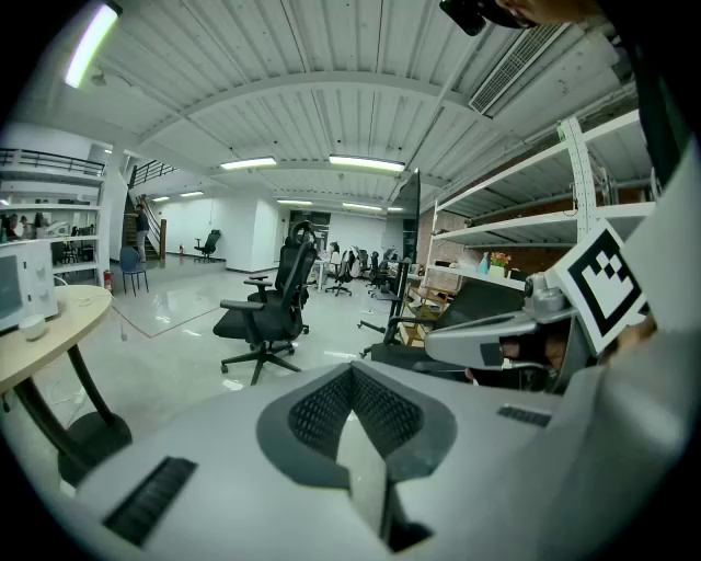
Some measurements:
range the surface at (343, 174) to the surface at (239, 384) (m) = 4.26
range the surface at (303, 197) to the surface at (330, 151) (m) = 2.64
range the surface at (217, 273) to the surface at (240, 278) (m) = 0.98
greater camera distance (the surface at (239, 384), the surface at (240, 278)) = surface at (240, 278)
